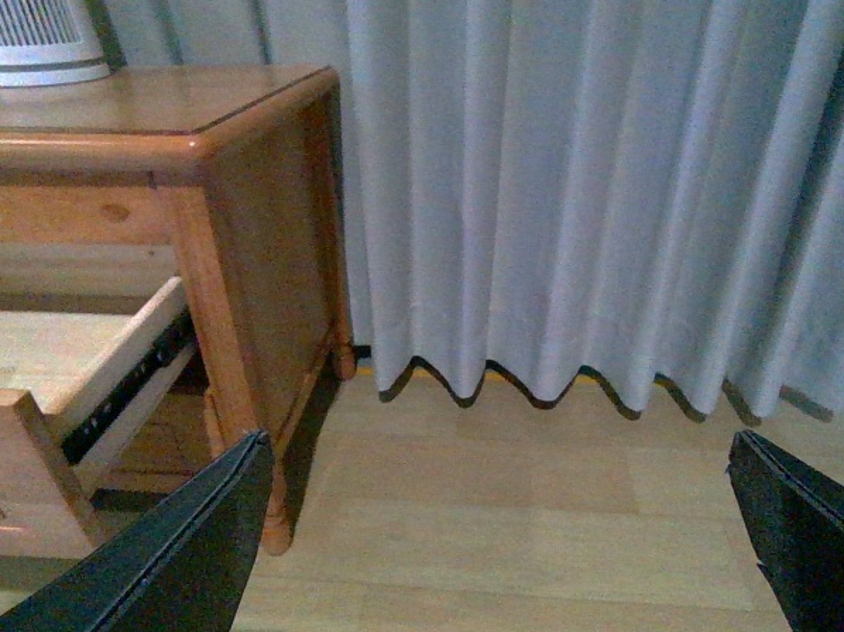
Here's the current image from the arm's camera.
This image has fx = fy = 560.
how far ahead of the gripper tips is the nightstand near column 213, row 137 along its axis
Use meters.
0.367
Sideways adjustment for the nightstand near column 213, row 137, in meters? Use signs: + is right.
-0.192
